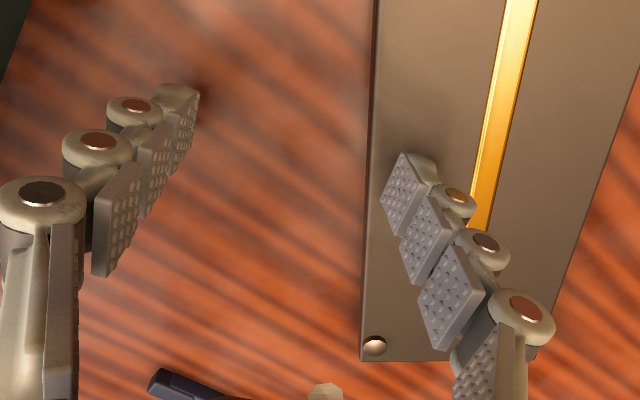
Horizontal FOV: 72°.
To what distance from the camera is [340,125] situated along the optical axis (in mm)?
170

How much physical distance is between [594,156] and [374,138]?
8.3 cm

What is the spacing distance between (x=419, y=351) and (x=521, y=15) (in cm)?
15.7

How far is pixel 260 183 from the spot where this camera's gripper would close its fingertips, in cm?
3.9

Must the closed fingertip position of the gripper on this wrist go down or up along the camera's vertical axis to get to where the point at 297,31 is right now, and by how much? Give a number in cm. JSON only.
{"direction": "up", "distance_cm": 4.7}

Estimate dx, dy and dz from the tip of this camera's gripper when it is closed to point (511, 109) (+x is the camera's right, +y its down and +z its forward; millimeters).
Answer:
(74, -21, 4)

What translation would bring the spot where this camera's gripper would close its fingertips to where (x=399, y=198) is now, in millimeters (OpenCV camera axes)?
(35, 10, 5)

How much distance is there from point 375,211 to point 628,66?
3.89 inches

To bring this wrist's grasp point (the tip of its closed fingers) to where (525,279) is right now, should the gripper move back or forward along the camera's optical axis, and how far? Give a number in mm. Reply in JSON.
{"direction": "forward", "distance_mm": 46}

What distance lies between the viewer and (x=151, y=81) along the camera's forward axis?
16.1 centimetres

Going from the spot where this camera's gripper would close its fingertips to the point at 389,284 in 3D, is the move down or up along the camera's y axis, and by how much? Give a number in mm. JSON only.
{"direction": "down", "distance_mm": 49}

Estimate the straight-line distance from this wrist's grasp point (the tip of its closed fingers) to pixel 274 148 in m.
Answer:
0.030

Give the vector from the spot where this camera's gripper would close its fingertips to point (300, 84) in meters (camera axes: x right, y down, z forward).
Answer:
(0.000, -0.032, 0.012)

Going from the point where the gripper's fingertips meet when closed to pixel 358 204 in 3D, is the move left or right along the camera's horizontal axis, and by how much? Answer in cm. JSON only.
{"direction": "right", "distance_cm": 2.4}

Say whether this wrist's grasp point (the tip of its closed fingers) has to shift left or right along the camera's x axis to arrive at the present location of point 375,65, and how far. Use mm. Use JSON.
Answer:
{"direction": "right", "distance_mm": 26}

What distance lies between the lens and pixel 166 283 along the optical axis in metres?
0.212

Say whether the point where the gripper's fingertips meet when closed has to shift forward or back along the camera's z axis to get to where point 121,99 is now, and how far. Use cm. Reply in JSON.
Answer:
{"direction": "back", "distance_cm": 2.4}

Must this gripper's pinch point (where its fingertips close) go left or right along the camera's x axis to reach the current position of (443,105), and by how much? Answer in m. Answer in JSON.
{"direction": "right", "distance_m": 0.050}

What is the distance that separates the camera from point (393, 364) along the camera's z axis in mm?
243

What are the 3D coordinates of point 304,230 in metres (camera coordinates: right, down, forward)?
(-0.007, 0.014, 0.196)
